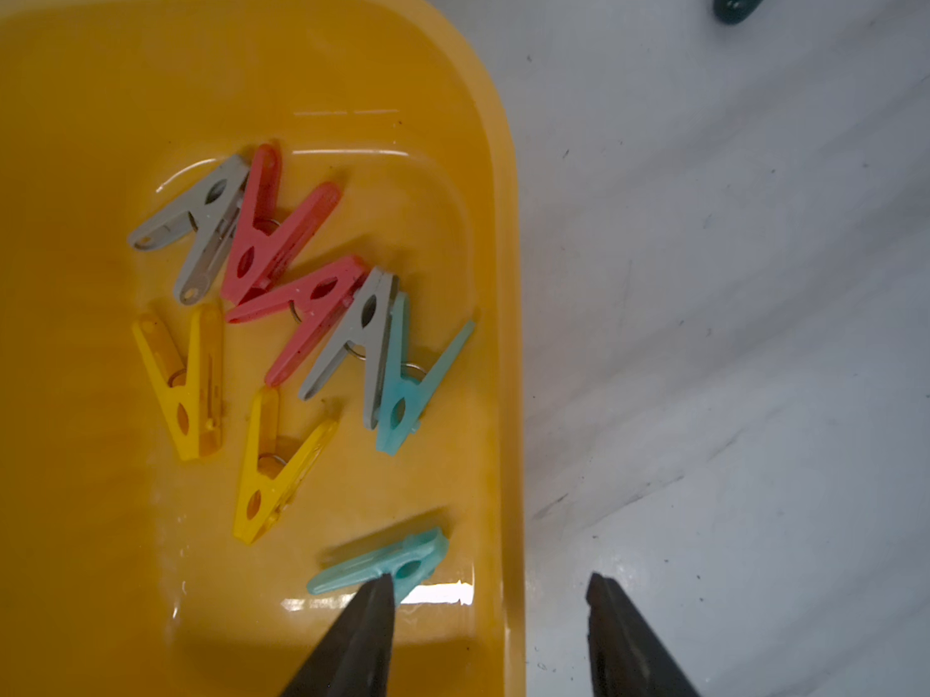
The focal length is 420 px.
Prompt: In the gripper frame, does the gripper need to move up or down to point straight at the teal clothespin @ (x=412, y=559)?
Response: Shift down.

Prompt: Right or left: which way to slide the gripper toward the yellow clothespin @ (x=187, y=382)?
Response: Left, no doubt.

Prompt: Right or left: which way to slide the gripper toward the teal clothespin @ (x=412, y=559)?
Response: Left, no doubt.

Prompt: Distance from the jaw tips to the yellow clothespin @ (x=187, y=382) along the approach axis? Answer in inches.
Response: Roughly 3.0 in.

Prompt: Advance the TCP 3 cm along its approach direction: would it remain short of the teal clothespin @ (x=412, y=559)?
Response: Yep.

